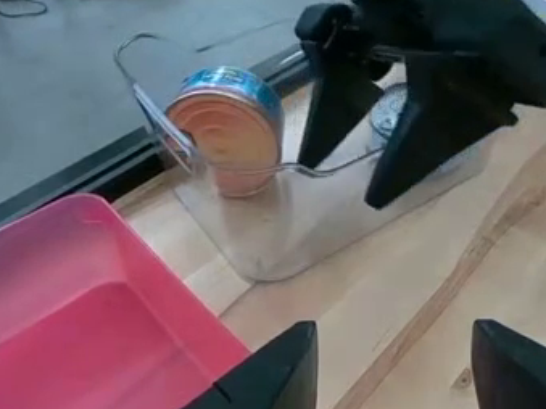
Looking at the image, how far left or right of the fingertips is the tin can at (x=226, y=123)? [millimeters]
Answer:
Roughly 84 millimeters left.
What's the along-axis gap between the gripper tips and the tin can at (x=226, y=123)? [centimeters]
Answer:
About 21.7 centimeters.
